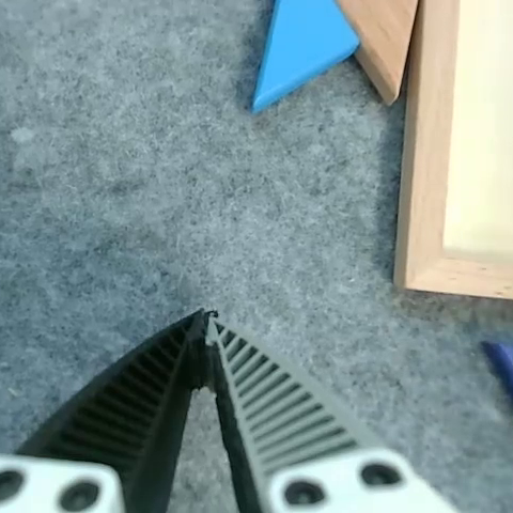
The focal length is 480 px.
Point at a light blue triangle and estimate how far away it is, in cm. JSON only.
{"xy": [312, 36], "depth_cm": 13.0}
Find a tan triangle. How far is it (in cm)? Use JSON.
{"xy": [382, 21], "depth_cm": 13.1}
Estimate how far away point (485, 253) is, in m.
0.135
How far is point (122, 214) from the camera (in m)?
0.135
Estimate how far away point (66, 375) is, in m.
0.133
